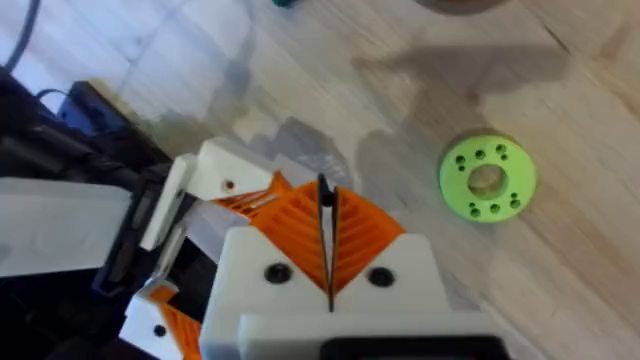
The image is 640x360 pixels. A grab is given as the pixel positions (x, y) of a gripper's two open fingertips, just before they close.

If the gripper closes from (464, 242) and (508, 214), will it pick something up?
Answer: No

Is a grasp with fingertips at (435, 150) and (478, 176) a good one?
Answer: Yes

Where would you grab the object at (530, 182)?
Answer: [[436, 203], [482, 176]]

